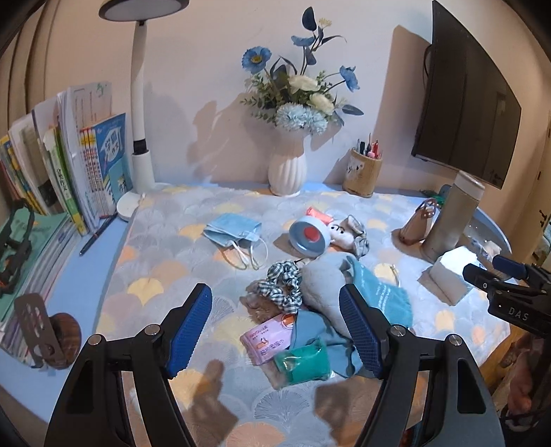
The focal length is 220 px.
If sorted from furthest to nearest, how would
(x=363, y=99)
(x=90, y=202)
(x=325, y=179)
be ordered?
(x=325, y=179) → (x=363, y=99) → (x=90, y=202)

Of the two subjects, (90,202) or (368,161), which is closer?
(90,202)

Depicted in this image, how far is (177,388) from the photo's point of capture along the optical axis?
0.155 meters

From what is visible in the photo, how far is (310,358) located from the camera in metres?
0.179

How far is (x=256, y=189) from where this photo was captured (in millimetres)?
526

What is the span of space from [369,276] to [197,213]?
12.81 inches

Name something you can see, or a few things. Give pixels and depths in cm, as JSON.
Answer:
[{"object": "pink packet", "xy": [266, 341], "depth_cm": 20.5}]

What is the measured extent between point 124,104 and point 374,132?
66.6 cm

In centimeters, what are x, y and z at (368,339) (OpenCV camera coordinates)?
(3.6, 4.5, 7.0)

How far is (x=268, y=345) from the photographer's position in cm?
20.2

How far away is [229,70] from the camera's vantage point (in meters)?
0.385

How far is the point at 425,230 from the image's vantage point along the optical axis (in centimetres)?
39.9

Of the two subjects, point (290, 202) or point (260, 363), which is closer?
point (260, 363)

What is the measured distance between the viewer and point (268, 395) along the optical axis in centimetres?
16.8

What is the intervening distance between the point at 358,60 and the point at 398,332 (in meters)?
0.594

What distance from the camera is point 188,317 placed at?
0.081 metres

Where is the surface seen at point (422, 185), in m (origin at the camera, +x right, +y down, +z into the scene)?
(0.575, -0.154, 0.698)

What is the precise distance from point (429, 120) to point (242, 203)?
1.817ft
